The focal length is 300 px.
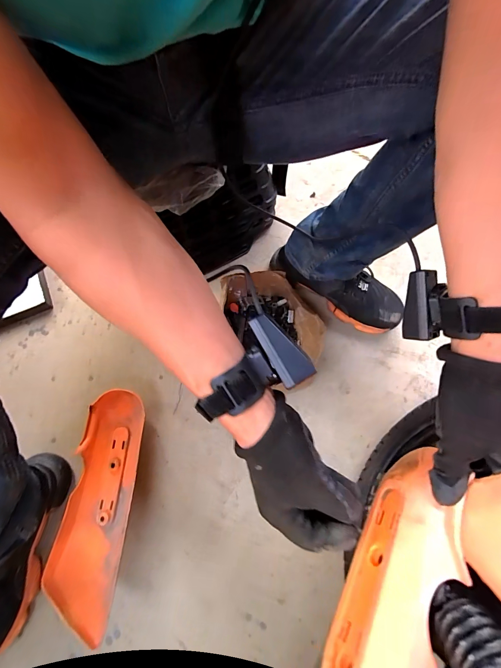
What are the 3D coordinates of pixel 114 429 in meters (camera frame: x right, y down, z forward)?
(-0.245, 0.171, 0.534)

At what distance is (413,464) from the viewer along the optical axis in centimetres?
30.5

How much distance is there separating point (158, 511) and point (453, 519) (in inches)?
17.10

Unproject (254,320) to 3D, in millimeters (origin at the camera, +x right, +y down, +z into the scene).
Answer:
(3, -12, 259)

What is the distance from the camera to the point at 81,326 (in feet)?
1.977

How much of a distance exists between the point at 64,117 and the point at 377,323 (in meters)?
0.520

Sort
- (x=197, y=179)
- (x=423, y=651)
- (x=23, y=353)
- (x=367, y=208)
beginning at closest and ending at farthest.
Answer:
(x=423, y=651)
(x=367, y=208)
(x=197, y=179)
(x=23, y=353)

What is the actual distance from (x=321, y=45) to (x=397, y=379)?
503mm

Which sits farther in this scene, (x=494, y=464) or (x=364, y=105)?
(x=364, y=105)

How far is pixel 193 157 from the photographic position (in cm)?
37.6

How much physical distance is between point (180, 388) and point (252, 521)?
0.839 ft

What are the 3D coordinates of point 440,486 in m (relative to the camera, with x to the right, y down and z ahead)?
(0.164, 0.132, 0.257)

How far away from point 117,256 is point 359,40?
0.272 metres

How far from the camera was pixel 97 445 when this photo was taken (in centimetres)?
51.9

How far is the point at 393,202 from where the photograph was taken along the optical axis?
0.360m

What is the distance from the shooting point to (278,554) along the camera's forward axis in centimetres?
48.1

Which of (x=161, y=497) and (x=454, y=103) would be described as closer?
(x=454, y=103)

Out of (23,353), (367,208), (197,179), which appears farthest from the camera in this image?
(23,353)

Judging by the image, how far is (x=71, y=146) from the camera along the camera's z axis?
19.5cm

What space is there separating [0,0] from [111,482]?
1.859 feet

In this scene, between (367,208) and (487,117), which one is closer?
(487,117)

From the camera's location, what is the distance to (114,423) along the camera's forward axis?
53.7 cm

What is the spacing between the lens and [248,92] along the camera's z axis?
305 mm
